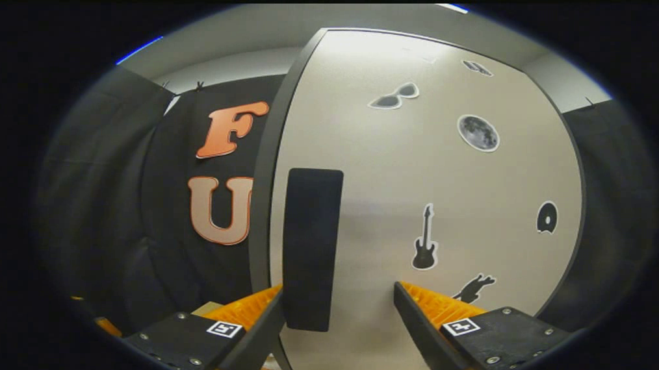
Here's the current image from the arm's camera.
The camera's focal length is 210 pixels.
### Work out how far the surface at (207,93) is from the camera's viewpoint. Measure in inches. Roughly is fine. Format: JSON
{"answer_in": 39}

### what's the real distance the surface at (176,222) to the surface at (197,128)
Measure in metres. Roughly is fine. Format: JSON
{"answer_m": 0.57}

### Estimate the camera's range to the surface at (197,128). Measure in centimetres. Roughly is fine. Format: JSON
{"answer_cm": 93}

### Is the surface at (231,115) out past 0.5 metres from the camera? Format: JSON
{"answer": true}

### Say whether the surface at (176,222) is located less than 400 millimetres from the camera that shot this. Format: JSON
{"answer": false}

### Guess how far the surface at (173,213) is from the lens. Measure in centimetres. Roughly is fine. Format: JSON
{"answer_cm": 79}

